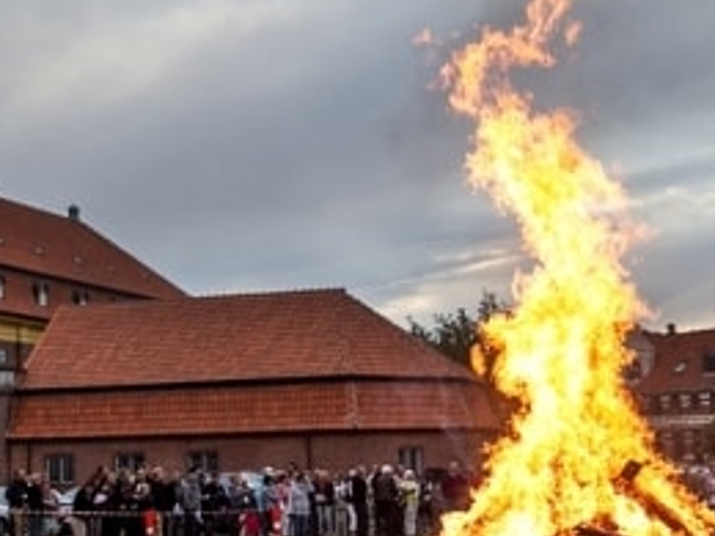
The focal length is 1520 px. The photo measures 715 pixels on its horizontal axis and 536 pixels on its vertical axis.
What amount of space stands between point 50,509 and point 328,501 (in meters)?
6.57

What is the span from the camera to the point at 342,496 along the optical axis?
34.0 m

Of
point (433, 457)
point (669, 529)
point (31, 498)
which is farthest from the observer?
point (433, 457)

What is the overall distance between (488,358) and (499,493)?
2375 centimetres

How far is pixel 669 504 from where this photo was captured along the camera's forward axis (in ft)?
57.0

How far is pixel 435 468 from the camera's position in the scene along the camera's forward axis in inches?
1628

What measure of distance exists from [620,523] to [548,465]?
148 cm

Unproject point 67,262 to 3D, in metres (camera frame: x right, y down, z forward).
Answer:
(-12.99, -0.23, 67.33)

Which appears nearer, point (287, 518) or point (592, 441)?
point (592, 441)

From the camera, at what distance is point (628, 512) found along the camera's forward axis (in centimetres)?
1722

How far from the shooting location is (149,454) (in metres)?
43.9

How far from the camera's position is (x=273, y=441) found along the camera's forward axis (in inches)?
1675

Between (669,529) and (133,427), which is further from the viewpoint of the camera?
(133,427)

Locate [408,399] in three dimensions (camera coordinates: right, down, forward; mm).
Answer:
(1386, 3662, 42725)

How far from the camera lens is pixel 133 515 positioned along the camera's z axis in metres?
28.9

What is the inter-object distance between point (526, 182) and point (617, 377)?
2584mm

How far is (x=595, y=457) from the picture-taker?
18.0 meters

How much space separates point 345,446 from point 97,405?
803 centimetres

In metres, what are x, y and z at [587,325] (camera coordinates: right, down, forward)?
(2.71, 0.68, 18.48)

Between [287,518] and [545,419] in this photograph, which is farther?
[287,518]

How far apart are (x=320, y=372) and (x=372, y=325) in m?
2.94

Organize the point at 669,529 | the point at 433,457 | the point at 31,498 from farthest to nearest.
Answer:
the point at 433,457, the point at 31,498, the point at 669,529

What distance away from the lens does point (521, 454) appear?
1892 centimetres
